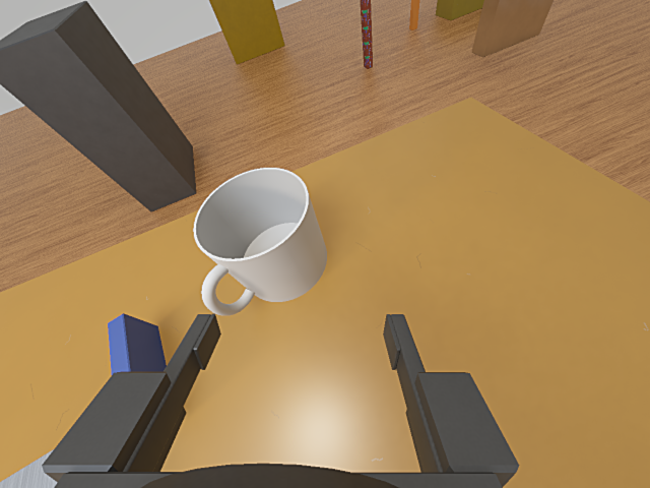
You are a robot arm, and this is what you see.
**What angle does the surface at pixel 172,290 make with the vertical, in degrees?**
90 degrees

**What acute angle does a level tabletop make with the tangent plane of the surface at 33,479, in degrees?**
0 degrees

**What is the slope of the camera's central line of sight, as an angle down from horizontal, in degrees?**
55 degrees

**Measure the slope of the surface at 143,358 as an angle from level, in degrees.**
90 degrees

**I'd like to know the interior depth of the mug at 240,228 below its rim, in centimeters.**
8.0 centimeters

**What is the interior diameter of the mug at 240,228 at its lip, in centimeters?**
9.6 centimeters

